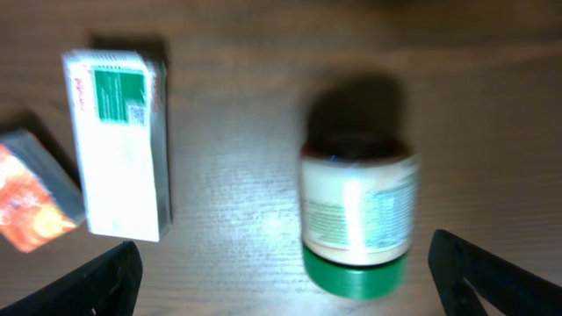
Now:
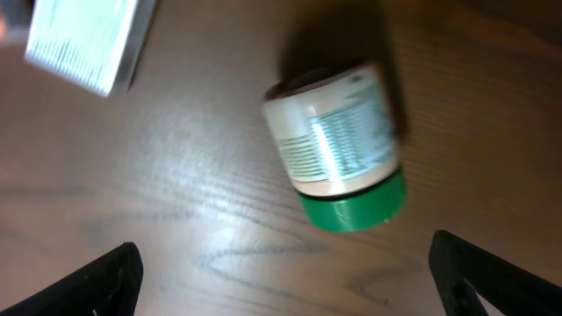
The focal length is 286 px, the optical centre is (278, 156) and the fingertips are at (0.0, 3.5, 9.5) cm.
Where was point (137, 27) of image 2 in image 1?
[160, 181]
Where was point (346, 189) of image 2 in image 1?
[369, 261]
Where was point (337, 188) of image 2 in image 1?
[356, 259]
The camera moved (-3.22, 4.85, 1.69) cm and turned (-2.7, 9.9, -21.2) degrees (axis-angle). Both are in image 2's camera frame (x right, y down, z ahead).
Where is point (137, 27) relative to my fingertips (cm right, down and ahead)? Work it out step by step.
In image 1: (160, 181)
Lens distortion: small
Corrected for the turn = (160, 181) rotated by (2.7, -9.9, 21.2) degrees = (99, 111)
Parallax in y = 111 − 27 = 84 px
Pixels from centre = 111 − 156 = -45 px
Depth = (focal length × move down − pixels from centre × move ahead) / parallax = (286 × 4.85 − (-45) × 1.69) / 84 = (1387.1 − (-76.05)) / 84 = 1463.15 / 84 = 17.4 cm
Right of the camera = (x − centre x) × depth / focal length = (137 − 278) × 17.4 / 286 = -8.6 cm
Down from the camera = (y − centre y) × depth / focal length = (27 − 156) × 17.4 / 286 = -7.8 cm
Offset = (right, down, depth) − fingertips = (-8.6, -7.8, 17.4) − (0.0, 3.5, 9.5) = (-8.6, -11.3, 7.9) cm
If I closed now, would that point be between the fingertips? no
